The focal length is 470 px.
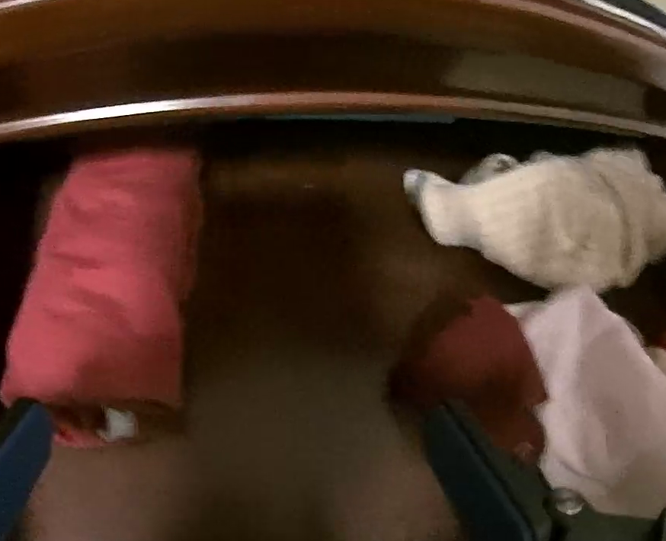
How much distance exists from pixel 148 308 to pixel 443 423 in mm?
102

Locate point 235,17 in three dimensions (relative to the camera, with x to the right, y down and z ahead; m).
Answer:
(-0.018, -0.053, 0.087)

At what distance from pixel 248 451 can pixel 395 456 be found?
0.056 meters

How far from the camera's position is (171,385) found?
0.143m

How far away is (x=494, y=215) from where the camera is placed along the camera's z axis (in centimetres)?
20.0

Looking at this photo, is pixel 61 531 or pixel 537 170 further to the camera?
pixel 537 170

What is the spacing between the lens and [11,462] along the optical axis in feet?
0.220

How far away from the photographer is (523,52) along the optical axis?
4.39 inches

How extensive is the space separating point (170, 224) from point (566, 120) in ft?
0.510

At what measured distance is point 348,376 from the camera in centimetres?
18.2

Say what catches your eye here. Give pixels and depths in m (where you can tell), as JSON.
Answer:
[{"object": "crimson roll", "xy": [104, 285], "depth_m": 0.143}, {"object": "maroon wad", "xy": [470, 362]}]

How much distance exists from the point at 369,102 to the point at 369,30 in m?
0.036

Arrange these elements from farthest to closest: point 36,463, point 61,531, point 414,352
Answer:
point 414,352, point 61,531, point 36,463

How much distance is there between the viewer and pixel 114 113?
111 mm

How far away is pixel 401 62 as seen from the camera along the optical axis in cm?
11.7

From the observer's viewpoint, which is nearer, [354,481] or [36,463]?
[36,463]

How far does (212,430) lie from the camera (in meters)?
0.162

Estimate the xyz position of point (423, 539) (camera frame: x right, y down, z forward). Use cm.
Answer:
(3.9, 10.1, 15.7)
